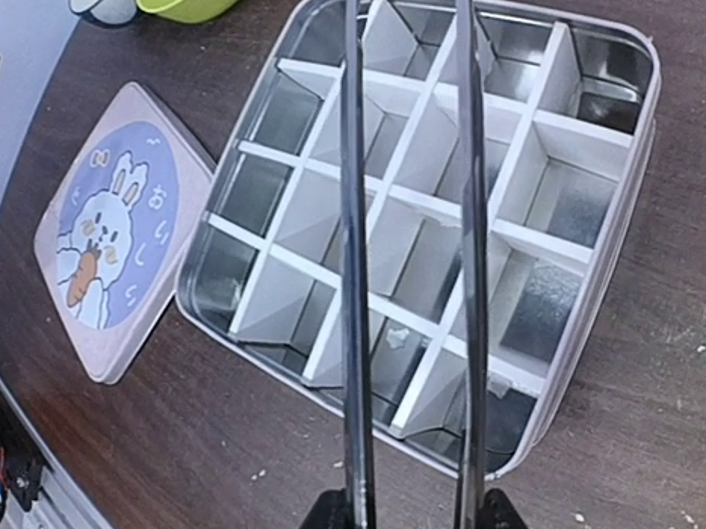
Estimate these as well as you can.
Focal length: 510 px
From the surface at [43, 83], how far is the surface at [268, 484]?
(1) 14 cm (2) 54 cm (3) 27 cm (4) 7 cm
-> 2
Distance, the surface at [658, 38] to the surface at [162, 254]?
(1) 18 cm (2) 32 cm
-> 2
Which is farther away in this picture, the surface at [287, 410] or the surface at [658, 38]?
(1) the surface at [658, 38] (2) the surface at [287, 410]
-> 2
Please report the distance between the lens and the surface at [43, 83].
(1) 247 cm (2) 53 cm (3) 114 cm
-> 2
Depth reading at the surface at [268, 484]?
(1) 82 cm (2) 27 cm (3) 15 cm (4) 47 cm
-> 2
